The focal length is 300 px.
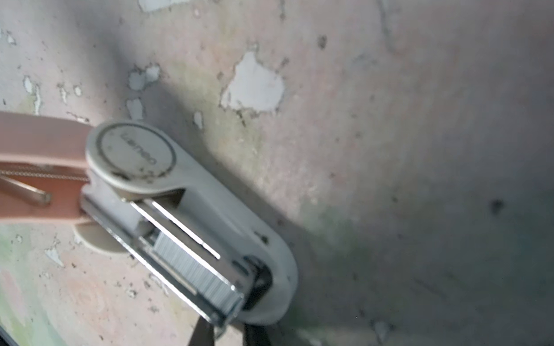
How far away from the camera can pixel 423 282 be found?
0.239ft

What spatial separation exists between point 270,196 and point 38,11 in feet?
0.34

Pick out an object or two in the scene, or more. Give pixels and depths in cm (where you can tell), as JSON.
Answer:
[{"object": "staples", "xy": [192, 265]}, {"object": "open stapler", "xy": [229, 196], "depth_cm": 8.2}]

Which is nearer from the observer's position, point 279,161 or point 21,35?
point 279,161

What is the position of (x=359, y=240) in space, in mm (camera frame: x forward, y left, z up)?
(75, -18, -14)

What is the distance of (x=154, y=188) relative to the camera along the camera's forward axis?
0.219 ft

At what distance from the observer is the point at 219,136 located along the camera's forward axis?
80 millimetres

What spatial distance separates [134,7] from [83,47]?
27mm

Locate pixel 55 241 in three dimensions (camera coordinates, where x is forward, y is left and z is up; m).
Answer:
(0.135, 0.111, -0.032)

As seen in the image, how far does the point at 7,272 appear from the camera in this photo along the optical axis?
0.17m

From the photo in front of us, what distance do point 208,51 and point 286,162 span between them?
33 mm

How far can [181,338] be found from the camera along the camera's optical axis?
11.5cm

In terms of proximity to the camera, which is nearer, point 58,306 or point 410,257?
point 410,257

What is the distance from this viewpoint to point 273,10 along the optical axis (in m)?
0.07

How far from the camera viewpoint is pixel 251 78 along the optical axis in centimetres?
7.2

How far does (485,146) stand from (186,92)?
66 millimetres

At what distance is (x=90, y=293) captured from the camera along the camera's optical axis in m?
0.14

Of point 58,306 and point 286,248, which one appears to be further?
point 58,306
